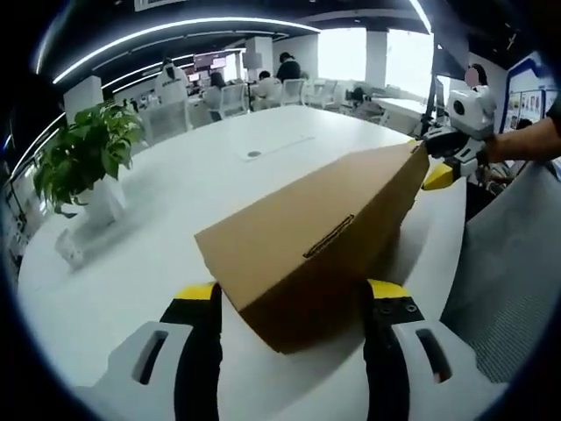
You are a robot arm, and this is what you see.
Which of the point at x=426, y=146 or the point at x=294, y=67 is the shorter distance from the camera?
The point at x=426, y=146.
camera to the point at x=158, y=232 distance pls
Roughly 0.31 m.
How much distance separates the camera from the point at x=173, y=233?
Roughly 0.31 m.
